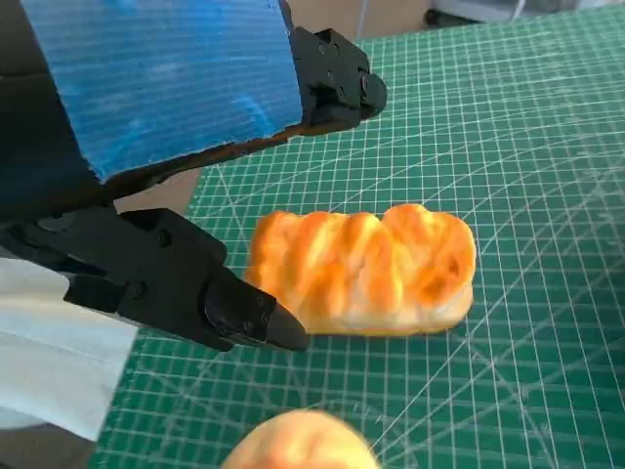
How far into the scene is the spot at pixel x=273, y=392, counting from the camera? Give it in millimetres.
192 mm
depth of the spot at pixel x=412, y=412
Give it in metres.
0.174 m
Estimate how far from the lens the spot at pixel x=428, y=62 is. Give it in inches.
12.6 in
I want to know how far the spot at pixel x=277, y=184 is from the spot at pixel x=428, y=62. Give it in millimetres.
171 mm
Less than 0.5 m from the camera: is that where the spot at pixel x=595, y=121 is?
yes
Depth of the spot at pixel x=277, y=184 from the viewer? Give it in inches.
10.8 in
